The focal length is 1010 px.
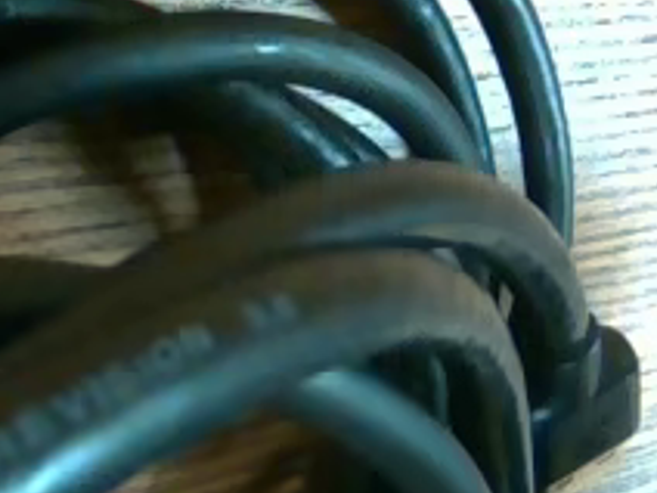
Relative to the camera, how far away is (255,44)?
0.283ft

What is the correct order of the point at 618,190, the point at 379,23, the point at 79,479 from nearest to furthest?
the point at 79,479 < the point at 379,23 < the point at 618,190

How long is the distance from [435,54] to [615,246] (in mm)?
52

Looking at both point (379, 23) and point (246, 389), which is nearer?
point (246, 389)

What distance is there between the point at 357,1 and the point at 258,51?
2.7cm

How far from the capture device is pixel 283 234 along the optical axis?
0.218 ft

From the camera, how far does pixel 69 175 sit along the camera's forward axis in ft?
0.32

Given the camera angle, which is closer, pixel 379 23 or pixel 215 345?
pixel 215 345

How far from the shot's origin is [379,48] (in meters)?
0.10

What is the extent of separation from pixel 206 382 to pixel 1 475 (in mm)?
13

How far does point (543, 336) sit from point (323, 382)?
0.149ft

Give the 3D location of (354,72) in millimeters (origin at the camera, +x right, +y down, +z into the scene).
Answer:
(2, -15, 94)

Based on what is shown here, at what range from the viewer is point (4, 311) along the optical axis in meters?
0.06

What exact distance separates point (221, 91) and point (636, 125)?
0.245ft

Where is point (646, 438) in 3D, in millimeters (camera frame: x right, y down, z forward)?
(51, 32, 170)

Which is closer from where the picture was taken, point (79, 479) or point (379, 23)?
point (79, 479)

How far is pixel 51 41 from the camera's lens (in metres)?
0.08

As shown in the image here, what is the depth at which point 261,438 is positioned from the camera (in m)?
0.12

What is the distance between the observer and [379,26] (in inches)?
4.42

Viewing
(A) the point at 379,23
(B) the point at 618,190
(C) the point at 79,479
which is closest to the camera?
(C) the point at 79,479

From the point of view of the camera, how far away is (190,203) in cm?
10.6

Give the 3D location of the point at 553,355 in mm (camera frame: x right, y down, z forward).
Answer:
(24, 12, 111)

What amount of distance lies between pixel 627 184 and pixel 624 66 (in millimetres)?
17
